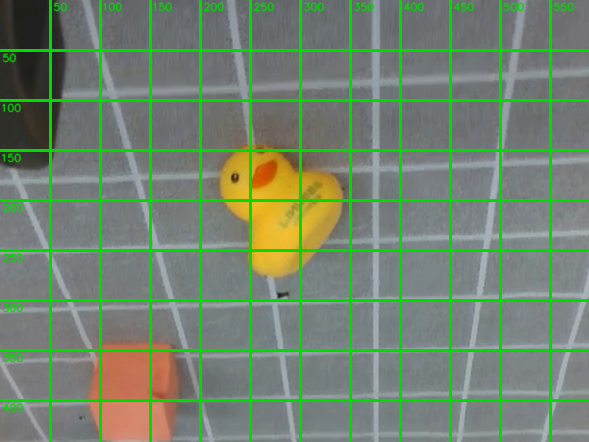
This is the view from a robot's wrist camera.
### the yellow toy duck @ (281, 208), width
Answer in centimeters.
Around 4.8 cm, I'd say.

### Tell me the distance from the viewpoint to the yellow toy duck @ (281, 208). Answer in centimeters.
I'd estimate 32.4 cm.

